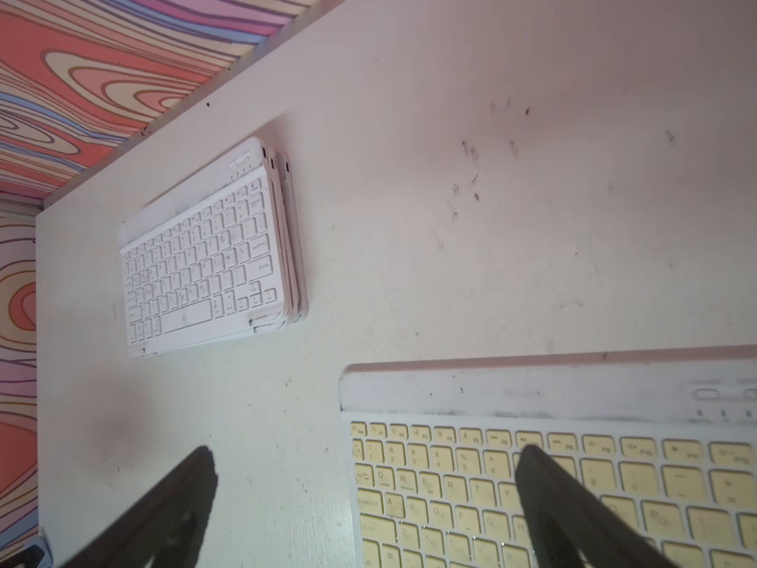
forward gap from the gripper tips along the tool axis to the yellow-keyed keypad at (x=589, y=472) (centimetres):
5.1
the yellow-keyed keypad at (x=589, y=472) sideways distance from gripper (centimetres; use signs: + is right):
12.1
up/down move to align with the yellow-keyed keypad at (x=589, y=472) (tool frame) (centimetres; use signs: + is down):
7.5
